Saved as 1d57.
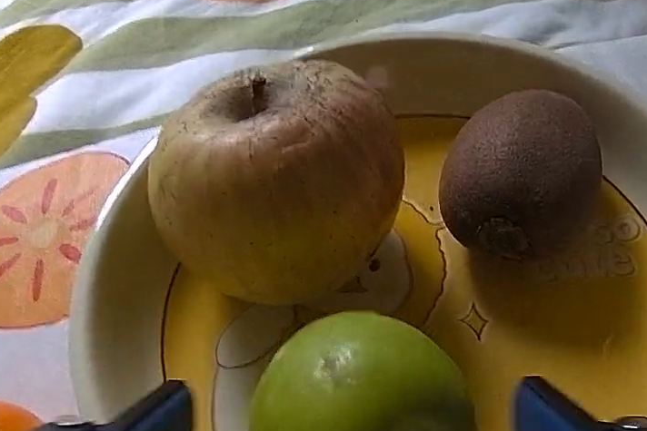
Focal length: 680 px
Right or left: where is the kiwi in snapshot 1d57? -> Right.
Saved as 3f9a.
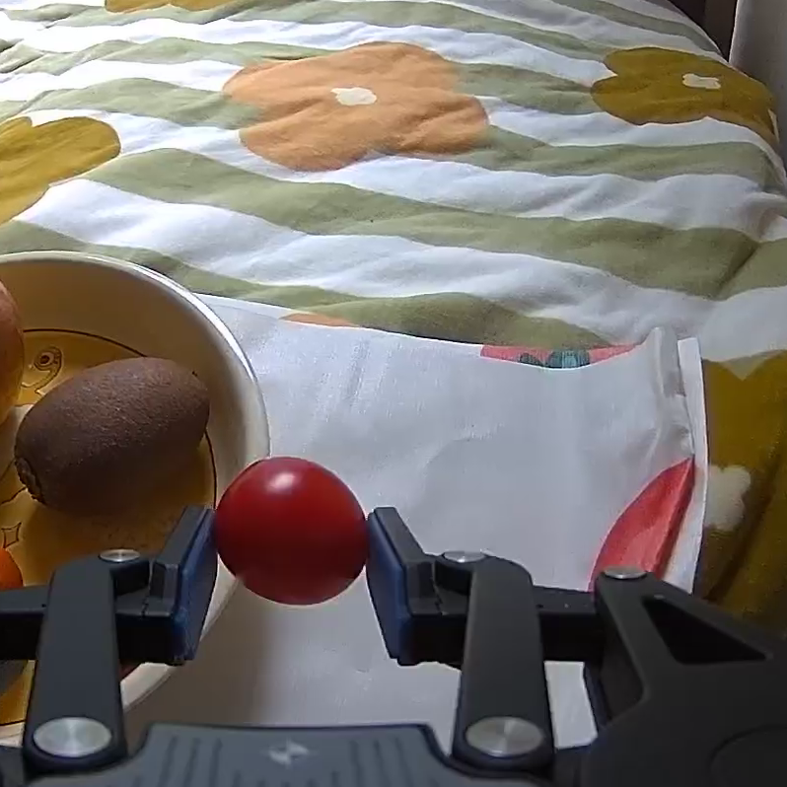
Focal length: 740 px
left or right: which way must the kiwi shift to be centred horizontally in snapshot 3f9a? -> Right.
